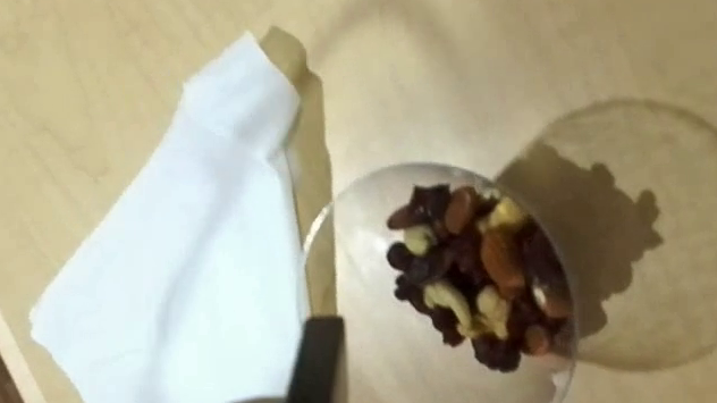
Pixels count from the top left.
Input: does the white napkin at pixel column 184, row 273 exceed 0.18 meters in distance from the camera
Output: Yes
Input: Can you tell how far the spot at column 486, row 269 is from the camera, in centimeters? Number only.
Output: 25.8
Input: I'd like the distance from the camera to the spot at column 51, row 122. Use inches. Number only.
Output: 15.6
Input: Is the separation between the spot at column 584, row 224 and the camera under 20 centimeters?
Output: No
